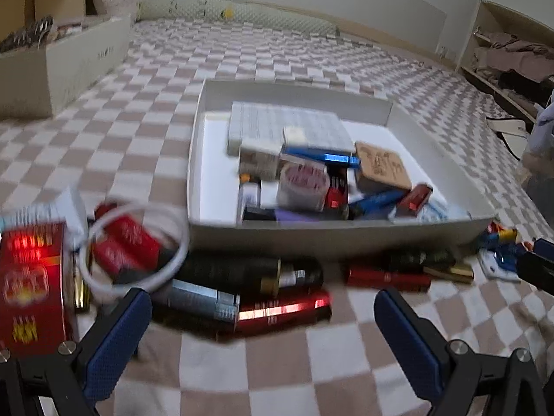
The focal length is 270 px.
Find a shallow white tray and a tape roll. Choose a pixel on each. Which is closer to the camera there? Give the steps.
Shallow white tray: at (371, 120), depth ≈ 40.8 cm
Tape roll: at (302, 187), depth ≈ 22.3 cm
Compare the depths: 22.3 < 40.8
Answer: tape roll
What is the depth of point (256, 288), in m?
0.164
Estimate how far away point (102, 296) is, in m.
0.150
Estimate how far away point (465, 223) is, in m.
0.198
